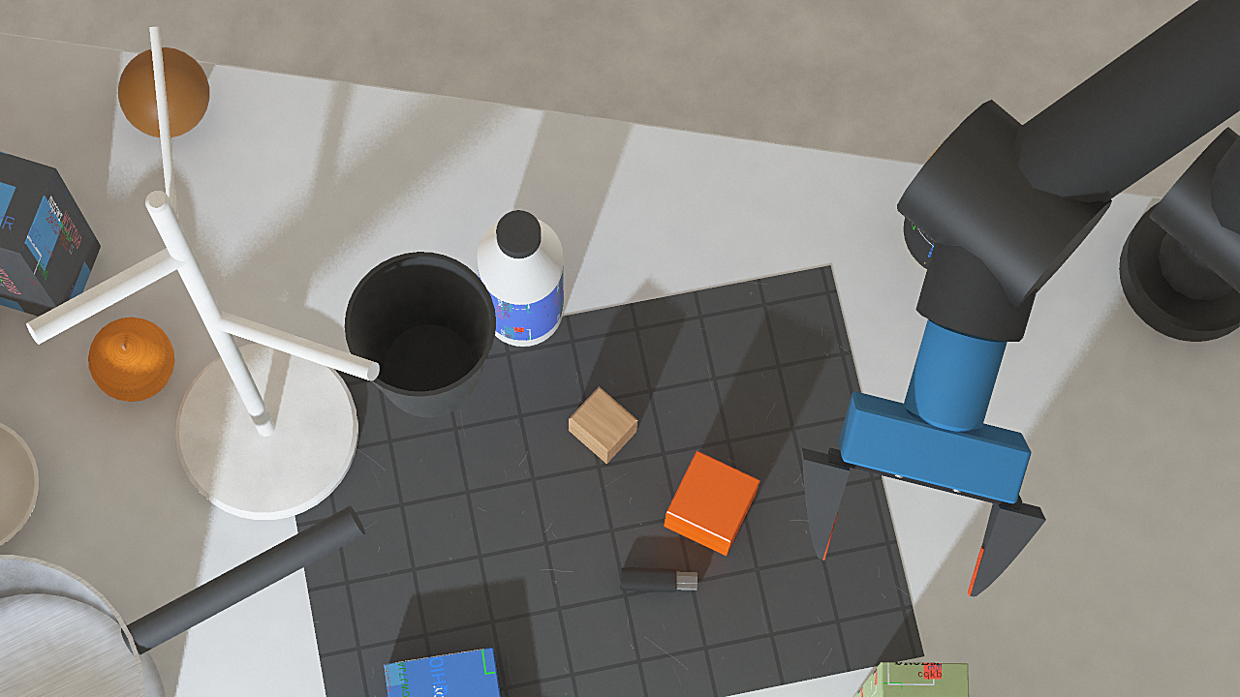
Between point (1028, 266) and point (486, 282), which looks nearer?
point (1028, 266)

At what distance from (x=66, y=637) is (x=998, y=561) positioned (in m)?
0.687

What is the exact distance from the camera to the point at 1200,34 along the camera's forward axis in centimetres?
129.5

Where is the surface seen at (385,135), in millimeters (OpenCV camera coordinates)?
(-176, -160, 1841)

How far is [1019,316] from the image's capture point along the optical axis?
1.369 metres

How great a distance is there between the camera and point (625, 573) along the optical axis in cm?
173.7

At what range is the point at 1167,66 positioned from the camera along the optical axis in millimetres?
1303

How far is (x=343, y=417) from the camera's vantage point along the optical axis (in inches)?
69.45

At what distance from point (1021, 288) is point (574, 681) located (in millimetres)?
531

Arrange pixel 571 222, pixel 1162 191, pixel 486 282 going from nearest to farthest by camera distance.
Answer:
pixel 486 282 < pixel 571 222 < pixel 1162 191

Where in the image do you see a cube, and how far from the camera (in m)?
[711,502], 1.716 m

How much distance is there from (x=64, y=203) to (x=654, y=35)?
1.043m

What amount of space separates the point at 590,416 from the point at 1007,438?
419 mm

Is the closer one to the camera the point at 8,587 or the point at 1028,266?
the point at 1028,266

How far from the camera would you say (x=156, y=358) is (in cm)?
173.9

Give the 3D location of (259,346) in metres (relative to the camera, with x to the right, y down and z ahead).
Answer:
(-0.261, -0.002, 1.778)

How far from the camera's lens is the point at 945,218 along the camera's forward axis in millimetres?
1352

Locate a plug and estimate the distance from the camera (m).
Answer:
(657,580), 1.736 m

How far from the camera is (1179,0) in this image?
2.643 metres
